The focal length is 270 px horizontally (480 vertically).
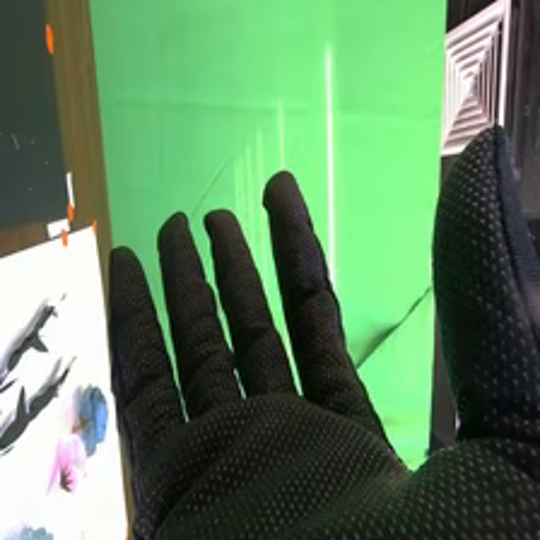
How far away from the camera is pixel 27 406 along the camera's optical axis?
10.38 inches

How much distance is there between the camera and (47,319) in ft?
0.946

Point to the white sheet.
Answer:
[25,295]

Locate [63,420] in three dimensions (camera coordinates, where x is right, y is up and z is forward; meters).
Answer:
(-0.242, -0.100, 0.313)

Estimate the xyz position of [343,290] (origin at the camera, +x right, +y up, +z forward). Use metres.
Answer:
(0.152, -0.027, 0.582)

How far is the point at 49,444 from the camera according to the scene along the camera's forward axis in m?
0.291

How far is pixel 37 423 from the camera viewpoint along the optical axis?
0.900ft

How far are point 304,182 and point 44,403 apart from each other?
17.50 inches

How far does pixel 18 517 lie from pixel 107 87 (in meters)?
0.393

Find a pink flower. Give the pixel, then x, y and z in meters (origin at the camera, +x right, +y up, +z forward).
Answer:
[68, 464], at (-0.241, -0.130, 0.318)

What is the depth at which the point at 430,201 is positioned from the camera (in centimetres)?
58.9

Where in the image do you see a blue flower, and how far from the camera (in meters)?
[90, 415], 0.358 meters

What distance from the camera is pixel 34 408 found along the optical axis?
272mm

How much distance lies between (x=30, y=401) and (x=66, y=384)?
0.165 ft

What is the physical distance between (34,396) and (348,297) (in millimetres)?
511

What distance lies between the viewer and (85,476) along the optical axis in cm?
35.1

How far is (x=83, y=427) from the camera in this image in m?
0.346
